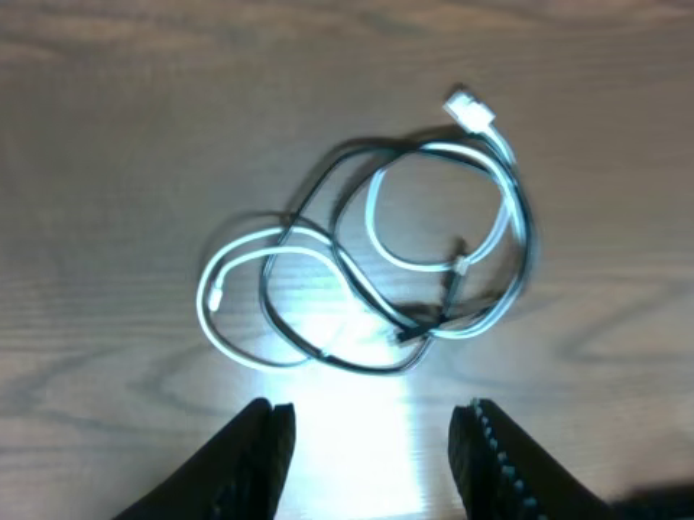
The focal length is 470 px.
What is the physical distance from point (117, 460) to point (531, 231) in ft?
1.127

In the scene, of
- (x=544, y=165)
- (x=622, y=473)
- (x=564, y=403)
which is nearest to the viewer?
(x=544, y=165)

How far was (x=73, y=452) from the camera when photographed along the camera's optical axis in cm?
35.4

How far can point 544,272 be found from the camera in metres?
0.322

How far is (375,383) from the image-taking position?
34.6 cm

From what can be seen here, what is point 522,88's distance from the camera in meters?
0.282

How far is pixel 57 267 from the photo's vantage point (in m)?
0.308

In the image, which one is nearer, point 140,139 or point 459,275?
point 140,139

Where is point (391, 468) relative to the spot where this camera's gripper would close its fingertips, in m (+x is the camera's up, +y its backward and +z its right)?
(-0.133, -0.276, 0.031)

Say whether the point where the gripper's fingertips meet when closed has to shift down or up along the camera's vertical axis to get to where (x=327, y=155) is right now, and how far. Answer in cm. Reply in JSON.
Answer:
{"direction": "up", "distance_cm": 9.8}

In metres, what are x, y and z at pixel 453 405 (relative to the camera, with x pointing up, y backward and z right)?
(-0.111, -0.355, 0.082)

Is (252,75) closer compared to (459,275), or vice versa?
(252,75)

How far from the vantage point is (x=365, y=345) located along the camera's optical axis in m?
0.335

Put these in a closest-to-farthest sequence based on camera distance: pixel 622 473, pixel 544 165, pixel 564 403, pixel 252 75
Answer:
pixel 252 75, pixel 544 165, pixel 564 403, pixel 622 473

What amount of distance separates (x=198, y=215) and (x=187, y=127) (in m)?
0.054

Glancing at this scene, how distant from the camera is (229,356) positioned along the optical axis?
0.334 metres

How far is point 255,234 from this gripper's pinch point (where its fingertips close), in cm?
22.5

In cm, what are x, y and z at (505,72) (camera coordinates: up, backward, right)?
(11.4, -27.9, 9.6)

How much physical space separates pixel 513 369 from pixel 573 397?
0.059 m

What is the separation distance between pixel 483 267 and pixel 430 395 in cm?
10.6

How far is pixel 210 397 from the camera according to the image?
344 mm

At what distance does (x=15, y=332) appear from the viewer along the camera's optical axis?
321mm

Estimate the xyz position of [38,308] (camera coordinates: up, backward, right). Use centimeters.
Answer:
(-3.2, -31.7, -20.1)

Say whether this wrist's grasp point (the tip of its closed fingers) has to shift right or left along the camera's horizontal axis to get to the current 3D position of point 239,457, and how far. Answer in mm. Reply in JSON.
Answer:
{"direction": "left", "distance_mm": 21}

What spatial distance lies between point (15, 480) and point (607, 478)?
0.470 metres

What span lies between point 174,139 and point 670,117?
0.313 meters
